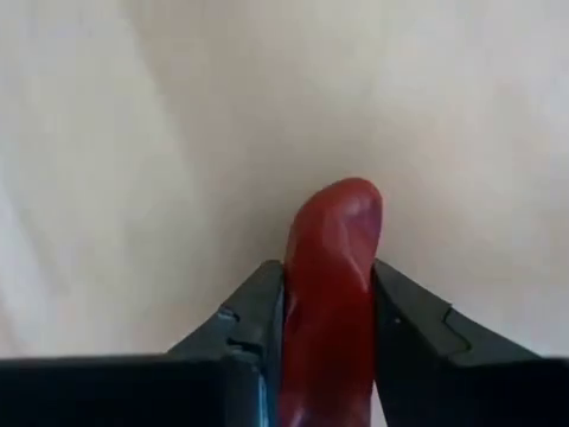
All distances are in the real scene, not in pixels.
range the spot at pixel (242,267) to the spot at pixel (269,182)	29 mm.
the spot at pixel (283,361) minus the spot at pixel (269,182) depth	-27 mm.
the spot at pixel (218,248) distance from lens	124 mm.
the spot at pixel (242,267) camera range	123 mm.
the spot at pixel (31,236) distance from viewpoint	139 mm.
